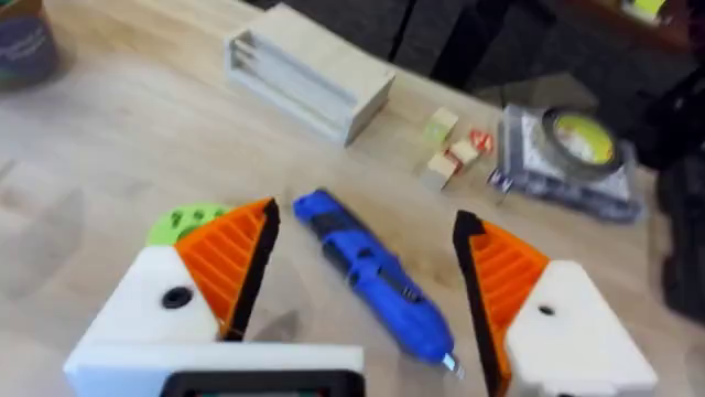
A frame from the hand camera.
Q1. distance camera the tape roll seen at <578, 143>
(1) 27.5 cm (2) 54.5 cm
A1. (2)

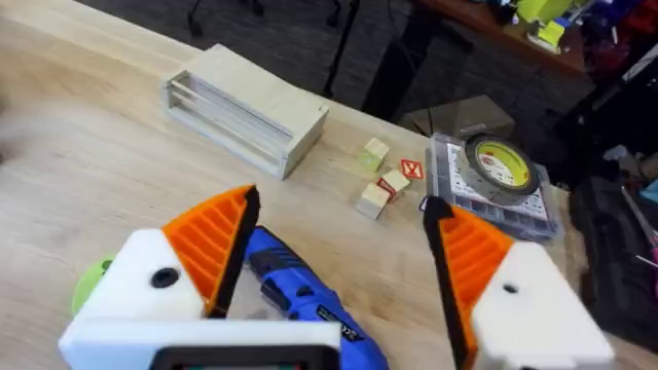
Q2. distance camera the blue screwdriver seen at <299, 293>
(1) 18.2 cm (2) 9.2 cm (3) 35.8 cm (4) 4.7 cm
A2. (3)

